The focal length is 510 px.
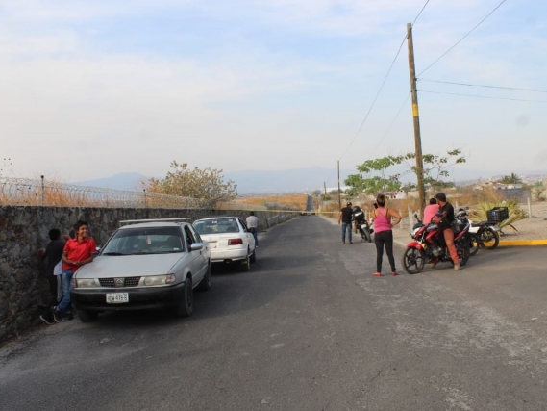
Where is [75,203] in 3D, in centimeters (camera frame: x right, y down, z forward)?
(-459, -4, 1196)

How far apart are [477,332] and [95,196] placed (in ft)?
33.5

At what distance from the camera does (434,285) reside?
9989mm

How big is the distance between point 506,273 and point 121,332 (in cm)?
779

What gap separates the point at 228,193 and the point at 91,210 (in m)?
27.0

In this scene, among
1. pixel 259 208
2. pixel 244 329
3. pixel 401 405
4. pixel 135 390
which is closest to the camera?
pixel 401 405

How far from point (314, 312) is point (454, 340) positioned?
2460 millimetres

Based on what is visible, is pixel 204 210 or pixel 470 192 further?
pixel 470 192

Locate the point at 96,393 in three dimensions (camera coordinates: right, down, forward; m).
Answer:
(-1.72, 1.82, 5.01)

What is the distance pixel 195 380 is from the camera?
5.15 meters

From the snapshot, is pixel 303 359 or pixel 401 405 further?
pixel 303 359

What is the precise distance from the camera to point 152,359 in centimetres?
603

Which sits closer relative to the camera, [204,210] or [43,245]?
[43,245]

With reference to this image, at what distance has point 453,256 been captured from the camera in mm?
11617

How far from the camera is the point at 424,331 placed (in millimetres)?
6503

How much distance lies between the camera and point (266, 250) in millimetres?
21105

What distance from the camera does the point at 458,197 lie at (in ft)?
128

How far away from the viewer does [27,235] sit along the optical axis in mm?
9041

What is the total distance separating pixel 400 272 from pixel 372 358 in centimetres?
672

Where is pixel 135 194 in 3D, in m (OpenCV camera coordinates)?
(-4.75, -0.36, 17.67)

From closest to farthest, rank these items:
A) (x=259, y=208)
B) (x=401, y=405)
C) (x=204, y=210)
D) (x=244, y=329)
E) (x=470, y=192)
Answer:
(x=401, y=405) < (x=244, y=329) < (x=204, y=210) < (x=470, y=192) < (x=259, y=208)

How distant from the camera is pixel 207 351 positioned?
6159mm

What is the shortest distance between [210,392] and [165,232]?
5.10 meters
